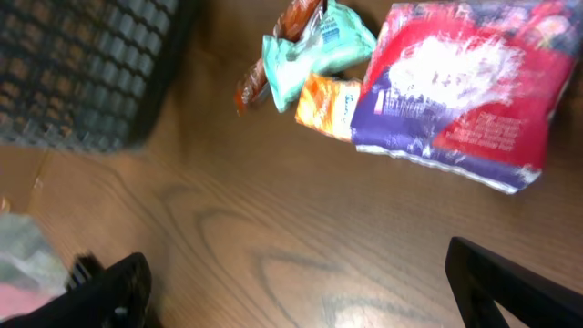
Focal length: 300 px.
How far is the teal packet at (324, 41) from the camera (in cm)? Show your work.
Real size ≈ 11.4 cm
Endpoints: (267, 78), (360, 19)
Apparent size = √((360 − 267)² + (78 − 19)²) = 110 px
Depth = focal length × real size / apparent size = 300 × 11.4 / 110 = 31.1 cm
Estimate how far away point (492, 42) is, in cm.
19.2
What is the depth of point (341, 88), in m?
0.27
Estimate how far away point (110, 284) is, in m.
0.08
